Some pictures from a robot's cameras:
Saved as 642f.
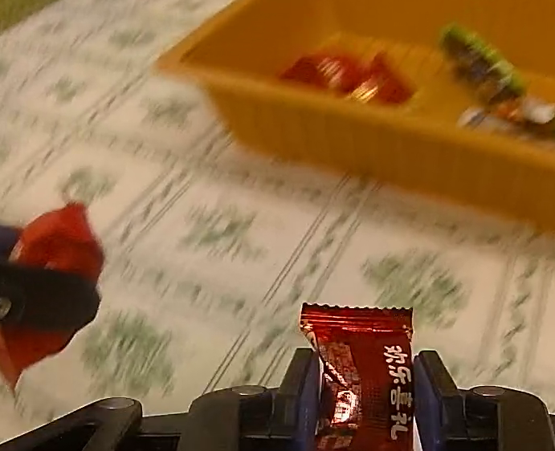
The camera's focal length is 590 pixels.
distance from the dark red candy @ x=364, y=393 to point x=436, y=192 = 7.8 inches
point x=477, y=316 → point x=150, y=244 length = 6.6 inches
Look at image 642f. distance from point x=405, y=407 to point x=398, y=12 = 14.6 inches
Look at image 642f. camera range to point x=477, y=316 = 10.2 inches
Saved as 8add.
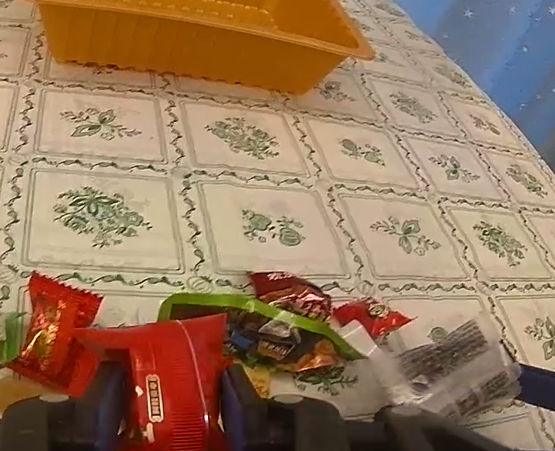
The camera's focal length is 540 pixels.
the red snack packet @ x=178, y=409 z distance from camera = 5.0 inches
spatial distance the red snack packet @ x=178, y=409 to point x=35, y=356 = 4.1 inches
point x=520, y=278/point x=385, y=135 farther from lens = point x=385, y=135
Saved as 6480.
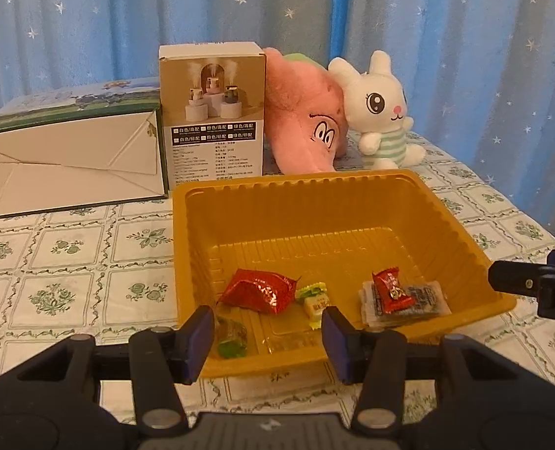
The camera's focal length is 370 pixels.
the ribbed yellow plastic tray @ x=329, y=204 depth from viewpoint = 15.7 inches
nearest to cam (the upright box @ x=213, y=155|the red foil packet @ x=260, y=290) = the red foil packet
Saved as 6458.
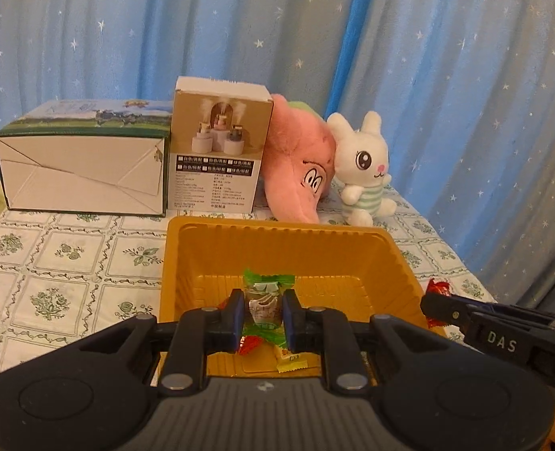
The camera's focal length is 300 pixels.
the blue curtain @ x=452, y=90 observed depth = 24.6 inches
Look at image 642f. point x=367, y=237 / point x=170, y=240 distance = 4.0 inches
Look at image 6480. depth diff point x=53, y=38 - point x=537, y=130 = -5.0 inches
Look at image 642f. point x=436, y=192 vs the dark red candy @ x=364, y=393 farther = point x=436, y=192
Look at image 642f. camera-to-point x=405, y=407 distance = 5.2 inches
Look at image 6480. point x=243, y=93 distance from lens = 17.4 inches
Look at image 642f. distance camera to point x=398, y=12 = 17.1 inches
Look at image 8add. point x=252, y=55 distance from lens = 15.7 inches
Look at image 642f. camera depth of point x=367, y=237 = 11.9 inches
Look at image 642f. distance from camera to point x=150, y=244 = 12.2 inches
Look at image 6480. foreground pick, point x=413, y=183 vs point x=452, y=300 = point x=452, y=300
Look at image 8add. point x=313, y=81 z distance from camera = 17.3 inches
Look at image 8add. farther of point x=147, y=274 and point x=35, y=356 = point x=147, y=274
